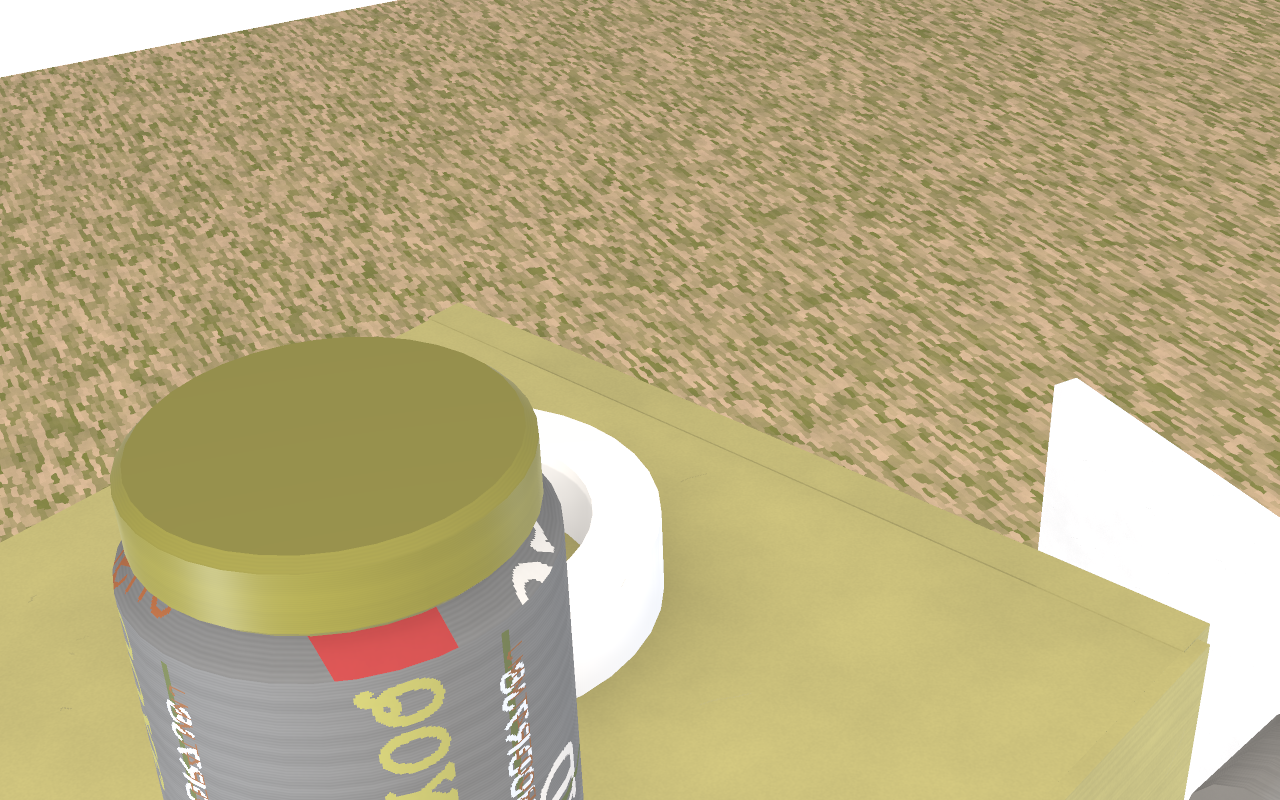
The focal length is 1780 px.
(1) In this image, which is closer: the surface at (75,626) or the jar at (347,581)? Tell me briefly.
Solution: The jar at (347,581).
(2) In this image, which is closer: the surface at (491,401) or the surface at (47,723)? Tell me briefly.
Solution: The surface at (491,401).
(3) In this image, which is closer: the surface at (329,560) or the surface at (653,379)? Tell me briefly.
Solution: The surface at (329,560).
